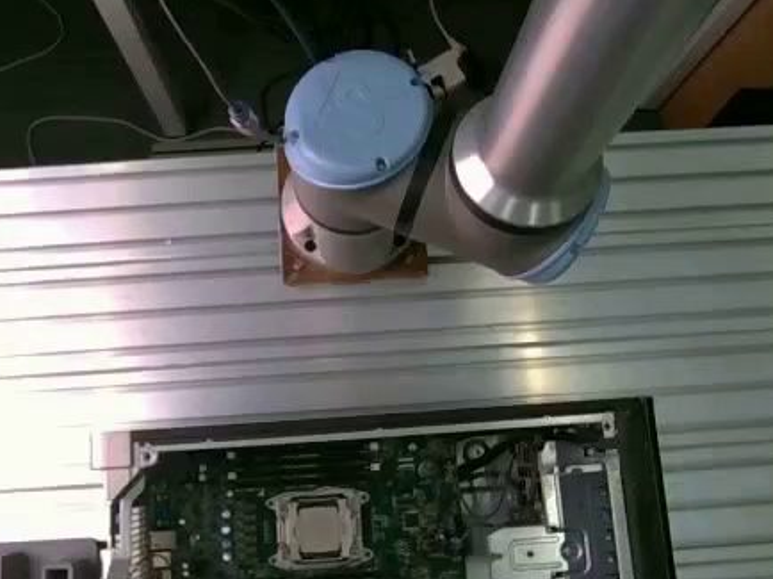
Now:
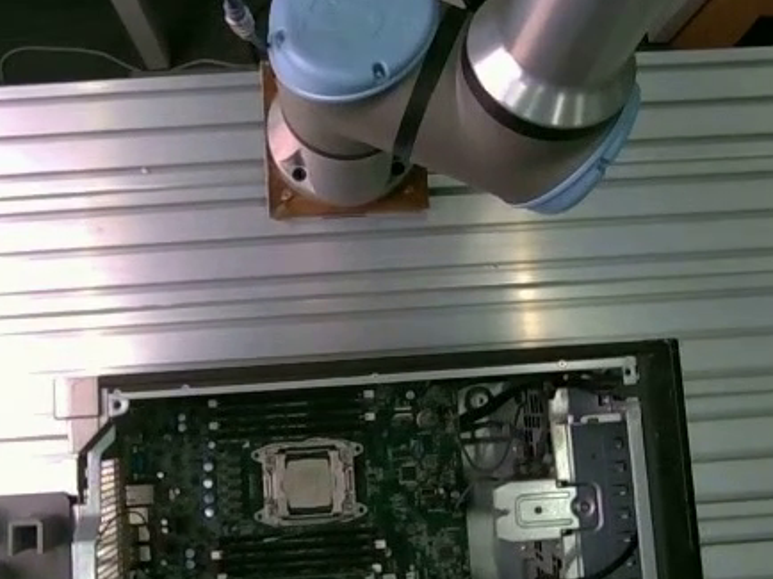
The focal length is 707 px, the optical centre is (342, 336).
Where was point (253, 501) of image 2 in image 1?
[268, 546]
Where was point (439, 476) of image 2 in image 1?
[439, 523]
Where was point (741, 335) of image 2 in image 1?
[719, 391]
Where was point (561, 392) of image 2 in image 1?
[550, 445]
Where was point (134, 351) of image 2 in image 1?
[162, 407]
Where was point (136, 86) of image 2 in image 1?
[162, 166]
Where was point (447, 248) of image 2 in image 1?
[445, 312]
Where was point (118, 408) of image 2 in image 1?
[148, 460]
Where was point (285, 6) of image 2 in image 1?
[299, 108]
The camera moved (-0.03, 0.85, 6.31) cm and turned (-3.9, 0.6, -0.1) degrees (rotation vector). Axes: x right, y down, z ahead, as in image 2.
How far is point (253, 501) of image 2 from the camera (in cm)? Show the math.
Same point in image 1: (268, 546)
Lens distortion: small
Without the rotation = (268, 546) rotated by (3.9, -0.6, 0.1) degrees = (262, 495)
Parallax in x = 262 − 253 = 9 px, too small to triangulate
Estimated depth ≈ 65.0 cm
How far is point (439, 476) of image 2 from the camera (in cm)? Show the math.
Same point in image 1: (439, 523)
Lens distortion: small
Without the rotation = (439, 523) rotated by (3.9, -0.6, 0.1) degrees = (430, 472)
Parallax in x = 430 − 439 = -9 px, too small to triangulate
Estimated depth ≈ 65.6 cm
